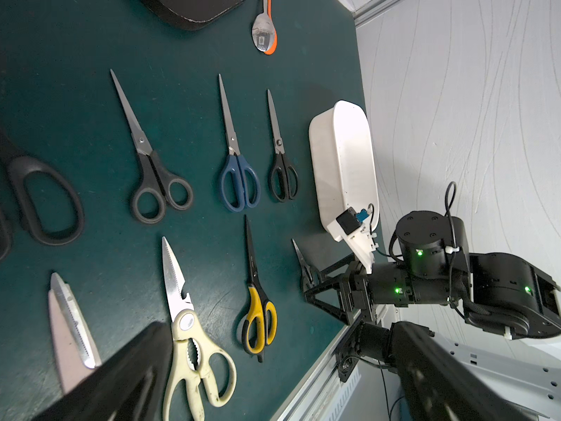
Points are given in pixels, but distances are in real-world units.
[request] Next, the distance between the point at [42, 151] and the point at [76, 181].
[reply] Estimated: 0.028 m.
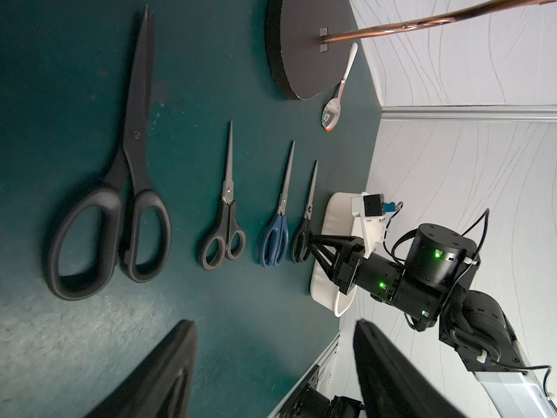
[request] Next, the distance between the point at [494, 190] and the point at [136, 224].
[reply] Estimated: 0.857 m.
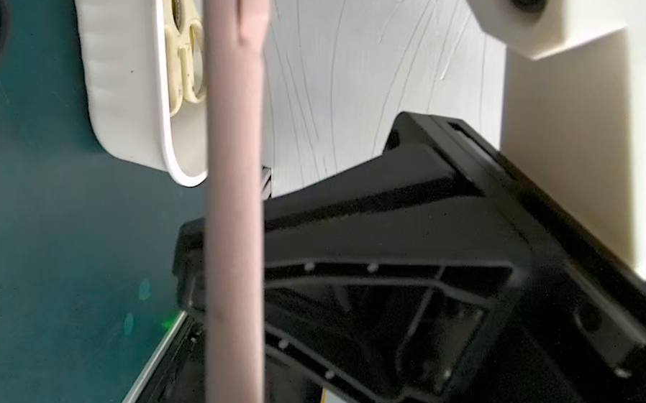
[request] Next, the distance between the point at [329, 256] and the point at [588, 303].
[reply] Estimated: 0.058 m.
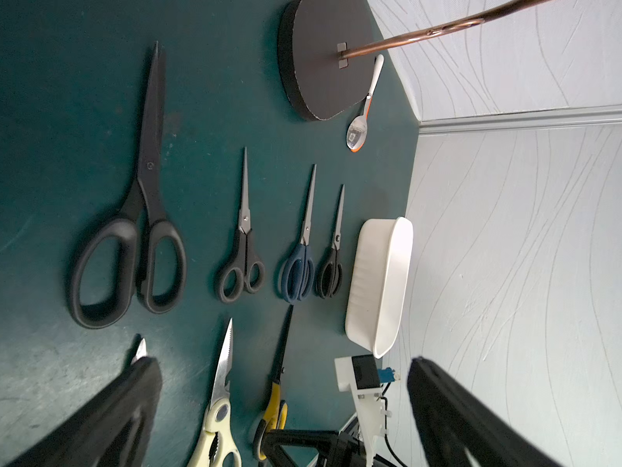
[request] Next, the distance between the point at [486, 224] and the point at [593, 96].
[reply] Estimated: 0.313 m.
